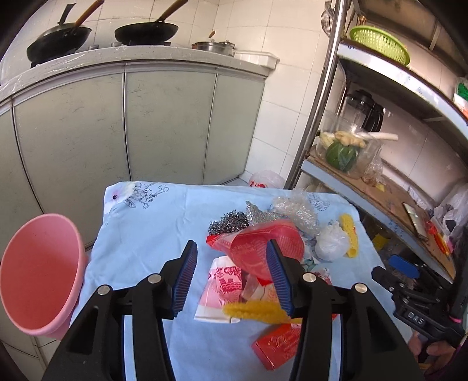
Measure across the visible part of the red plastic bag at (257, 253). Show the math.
Physical span: about 5.3 cm
Edges: (251, 226), (263, 279)
Apparent span = sqrt((263 - 251)^2 + (279 - 226)^2) = 54 px
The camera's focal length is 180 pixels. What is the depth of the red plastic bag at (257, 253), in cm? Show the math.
Depth = focal length * physical span / apparent span = 180 * 5.3 / 54 = 17.7 cm
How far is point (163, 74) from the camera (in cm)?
47.7
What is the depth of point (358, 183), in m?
0.45
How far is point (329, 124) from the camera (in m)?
0.46
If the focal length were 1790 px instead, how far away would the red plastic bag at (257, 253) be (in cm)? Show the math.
Depth = focal length * physical span / apparent span = 1790 * 5.3 / 54 = 175.7 cm
